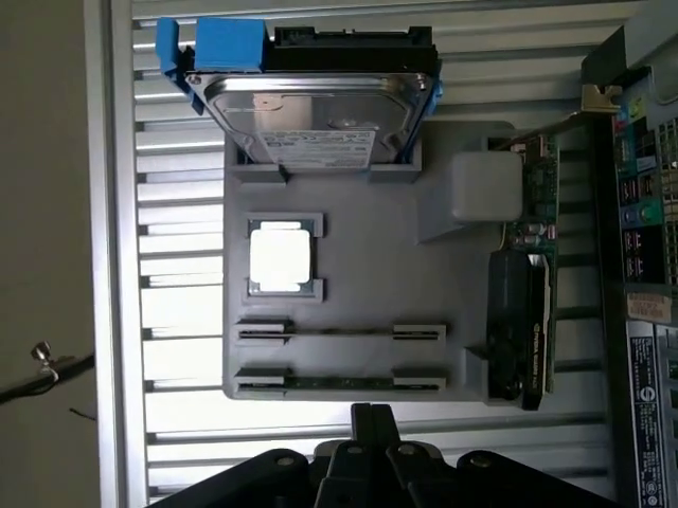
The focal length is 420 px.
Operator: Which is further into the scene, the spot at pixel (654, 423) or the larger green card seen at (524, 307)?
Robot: The spot at pixel (654, 423) lies farther out.
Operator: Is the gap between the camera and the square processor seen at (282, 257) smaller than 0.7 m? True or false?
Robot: True
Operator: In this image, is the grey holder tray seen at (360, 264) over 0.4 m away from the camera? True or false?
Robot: False
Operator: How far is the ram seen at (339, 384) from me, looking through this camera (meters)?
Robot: I'd estimate 0.29 m.
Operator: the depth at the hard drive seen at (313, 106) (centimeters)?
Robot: Maybe 18 cm.
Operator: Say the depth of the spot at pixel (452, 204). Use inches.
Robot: I'd say 7 in.
